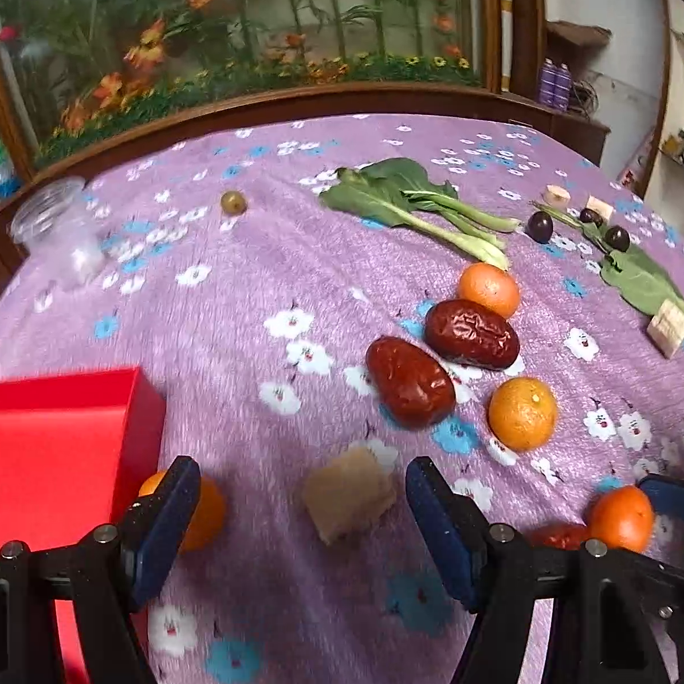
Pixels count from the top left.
teleop here, will the pale tan chunk located at column 349, row 502 fit between the pads at 20 mm open?
A. No
B. Yes
A.
between the red tray located at column 19, row 435 and the pale tan chunk located at column 349, row 502 which is further from camera
A. the pale tan chunk
B. the red tray
B.
Based on this photo, what's the distance between the pale tan chunk located at column 349, row 502 and the red tray located at column 19, row 435?
A. 201 mm
B. 306 mm
A.
